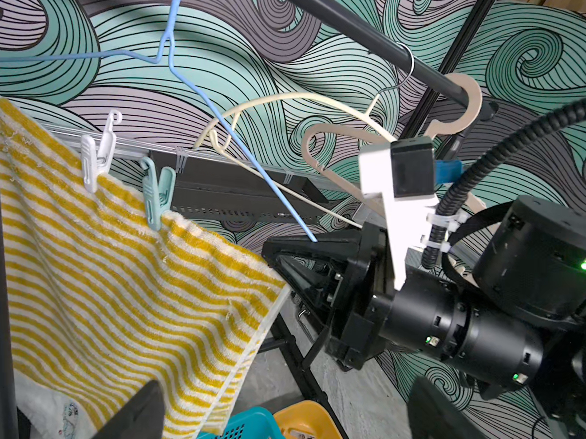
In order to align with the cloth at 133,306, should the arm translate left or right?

left

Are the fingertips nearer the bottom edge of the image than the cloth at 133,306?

yes

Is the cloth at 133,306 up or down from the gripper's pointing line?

down

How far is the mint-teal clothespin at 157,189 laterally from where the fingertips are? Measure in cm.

left by 11.4 cm

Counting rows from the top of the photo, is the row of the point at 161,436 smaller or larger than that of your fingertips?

larger

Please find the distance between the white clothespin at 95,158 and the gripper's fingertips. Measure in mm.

around 256 mm

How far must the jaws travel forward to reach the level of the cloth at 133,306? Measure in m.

around 0.170 m

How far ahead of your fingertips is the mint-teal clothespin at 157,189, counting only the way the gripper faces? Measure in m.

around 0.183 m

